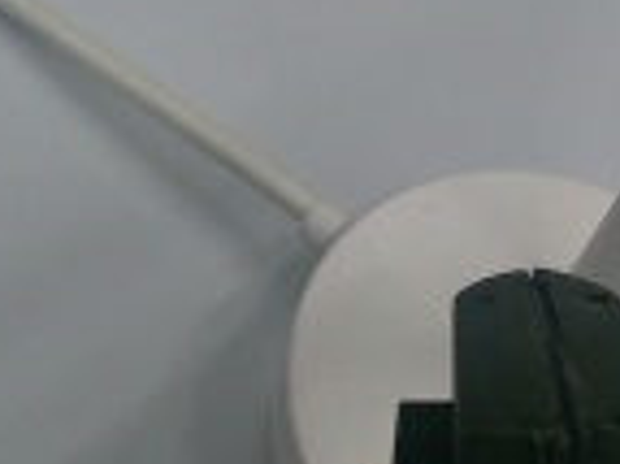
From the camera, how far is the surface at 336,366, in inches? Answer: It's about 6.4 in away.
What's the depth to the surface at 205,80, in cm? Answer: Close to 23.8 cm.
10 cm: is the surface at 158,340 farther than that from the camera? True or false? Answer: True.
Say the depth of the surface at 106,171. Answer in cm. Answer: I'd estimate 21.7 cm.
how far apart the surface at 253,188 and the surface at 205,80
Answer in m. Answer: I'd say 0.035 m.
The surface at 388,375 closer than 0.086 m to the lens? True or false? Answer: False.
